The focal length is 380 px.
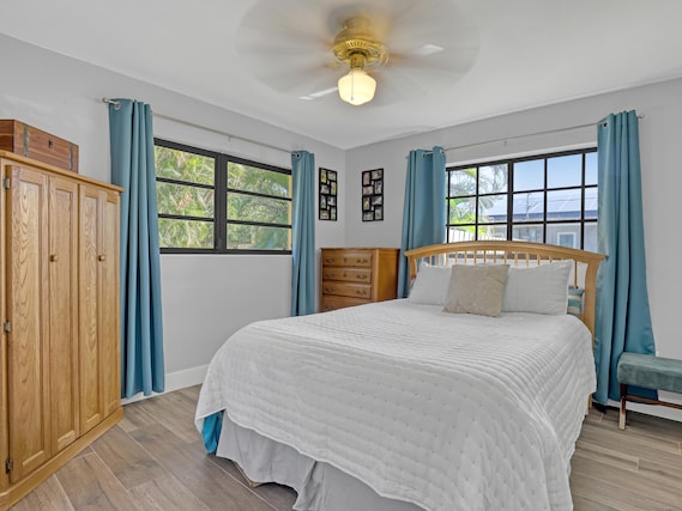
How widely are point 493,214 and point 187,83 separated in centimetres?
288

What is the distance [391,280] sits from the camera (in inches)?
156

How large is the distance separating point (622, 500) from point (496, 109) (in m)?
2.88

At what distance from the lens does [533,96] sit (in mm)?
3035

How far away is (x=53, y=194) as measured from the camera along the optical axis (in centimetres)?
201

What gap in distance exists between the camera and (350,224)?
4.66m

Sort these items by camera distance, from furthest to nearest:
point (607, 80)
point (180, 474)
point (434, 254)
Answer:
point (434, 254) > point (607, 80) > point (180, 474)

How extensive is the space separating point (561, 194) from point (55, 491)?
12.9 ft

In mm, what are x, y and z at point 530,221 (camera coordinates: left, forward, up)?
(-1707, 3416, 302)

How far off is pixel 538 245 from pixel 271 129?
8.90 ft

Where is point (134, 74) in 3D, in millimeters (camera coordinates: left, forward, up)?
(1519, 2834, 1335)

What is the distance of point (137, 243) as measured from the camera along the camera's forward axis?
2779 millimetres

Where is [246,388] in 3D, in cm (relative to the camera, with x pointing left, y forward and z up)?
(46, 185, -64)

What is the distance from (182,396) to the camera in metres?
3.04

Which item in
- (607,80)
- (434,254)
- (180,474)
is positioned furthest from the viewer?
(434,254)

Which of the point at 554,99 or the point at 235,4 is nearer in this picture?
the point at 235,4

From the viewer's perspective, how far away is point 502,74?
266 cm

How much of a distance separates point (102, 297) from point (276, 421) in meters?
1.50

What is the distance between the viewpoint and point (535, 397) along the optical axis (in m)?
1.37

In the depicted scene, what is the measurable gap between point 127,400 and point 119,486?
112cm

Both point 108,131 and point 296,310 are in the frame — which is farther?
point 296,310

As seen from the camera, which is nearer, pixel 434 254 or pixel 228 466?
pixel 228 466

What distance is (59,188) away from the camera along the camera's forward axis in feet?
6.70
